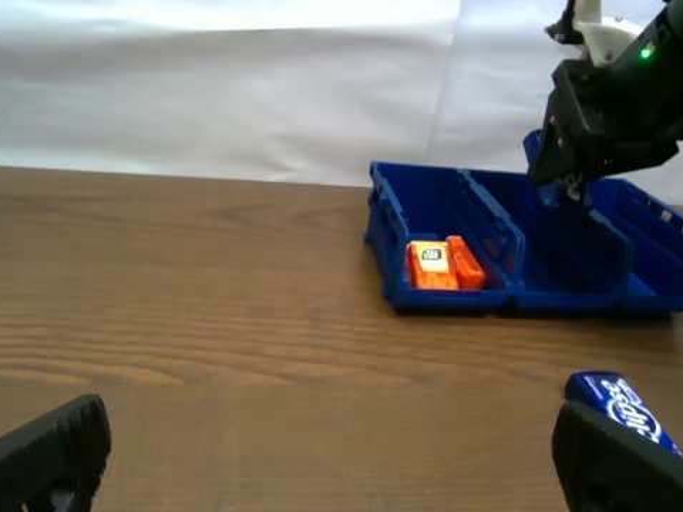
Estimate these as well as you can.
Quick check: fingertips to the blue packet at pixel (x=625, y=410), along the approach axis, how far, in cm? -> Depth-wise, along the approach, the blue packet at pixel (x=625, y=410) lies in front of the fingers by 16.3 centimeters.
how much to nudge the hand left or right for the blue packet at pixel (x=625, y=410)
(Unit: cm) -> In the left-right direction, the blue packet at pixel (x=625, y=410) is displaced from the claw by 18.7 centimeters to the right.
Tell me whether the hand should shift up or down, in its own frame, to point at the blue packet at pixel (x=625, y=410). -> In gripper coordinates, the vertical direction toward the blue packet at pixel (x=625, y=410) is down.
